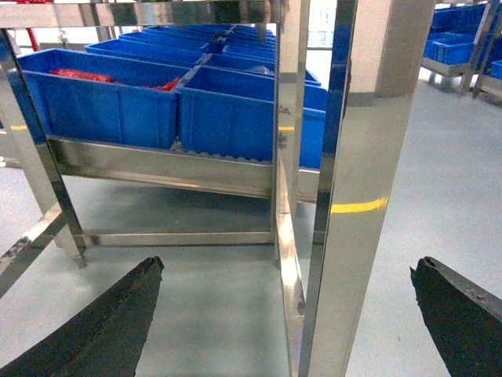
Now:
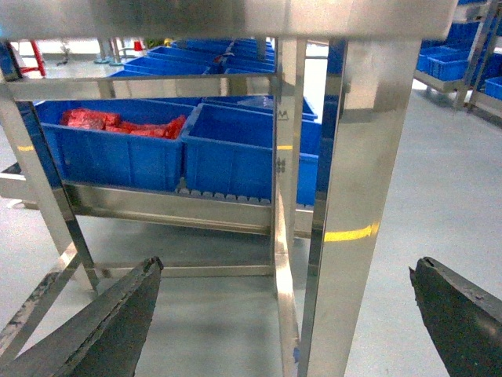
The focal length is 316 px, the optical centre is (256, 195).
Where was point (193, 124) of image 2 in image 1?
[189, 79]
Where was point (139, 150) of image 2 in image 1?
[129, 102]
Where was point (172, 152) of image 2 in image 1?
[165, 105]
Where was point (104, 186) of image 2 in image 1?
[92, 142]
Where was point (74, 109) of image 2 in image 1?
[63, 68]
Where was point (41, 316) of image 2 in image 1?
[18, 274]
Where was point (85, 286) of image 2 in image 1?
[71, 252]
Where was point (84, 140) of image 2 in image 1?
[70, 90]
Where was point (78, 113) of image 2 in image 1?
[66, 72]
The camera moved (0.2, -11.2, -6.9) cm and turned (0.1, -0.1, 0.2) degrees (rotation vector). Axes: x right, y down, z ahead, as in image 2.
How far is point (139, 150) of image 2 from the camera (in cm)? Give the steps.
Match in image 1: (129, 102)
Lens distortion: small
With the camera's turn undone = (129, 102) rotated by (-0.1, 0.1, -0.2) degrees = (129, 103)
Disparity in y = 103 - 150 = -47 px
Pixels from centre = 103 - 195 = -92 px
Depth = (focal length × move down - pixels from centre × move ahead) / disparity = (316 × (-11.2) - (-92) × (-6.9)) / (-47) = (-3539.2 - 634.8) / (-47) = -4174 / (-47) = 88.8 cm
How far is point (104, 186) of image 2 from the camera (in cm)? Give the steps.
Match in image 1: (92, 142)
Lens distortion: small
With the camera's turn undone = (92, 142) rotated by (-0.1, 0.1, -0.2) degrees = (93, 143)
Disparity in y = 143 - 186 = -43 px
Pixels from centre = 143 - 195 = -52 px
Depth = (focal length × move down - pixels from centre × move ahead) / disparity = (316 × (-11.2) - (-52) × (-6.9)) / (-43) = (-3539.2 - 358.8) / (-43) = -3898 / (-43) = 90.7 cm
